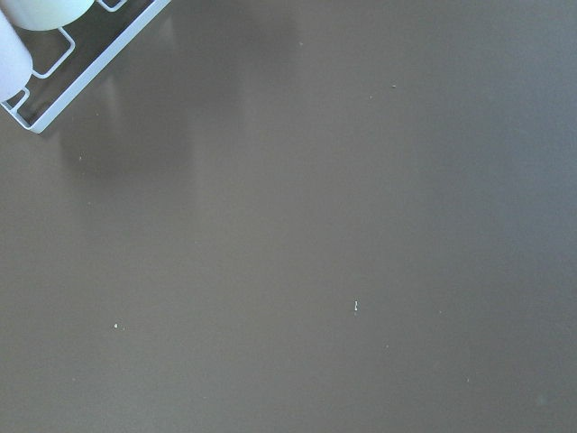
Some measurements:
The camera depth at the spot at (492,160) is 36.5 cm.
Relative to the camera, the spot at (490,117) sits at a depth of 36.8 cm.
From the spot at (453,331) to the spot at (561,346) it is 8.9 cm.
The photo places the spot at (453,331) at a depth of 35.6 cm.
A string stretched from the spot at (169,336) to the spot at (59,352) would measure 10.1 cm.
A straight line from the spot at (492,160) to the spot at (490,117) would be 3.8 cm long.
The spot at (561,346) sits 34.9 cm from the camera.
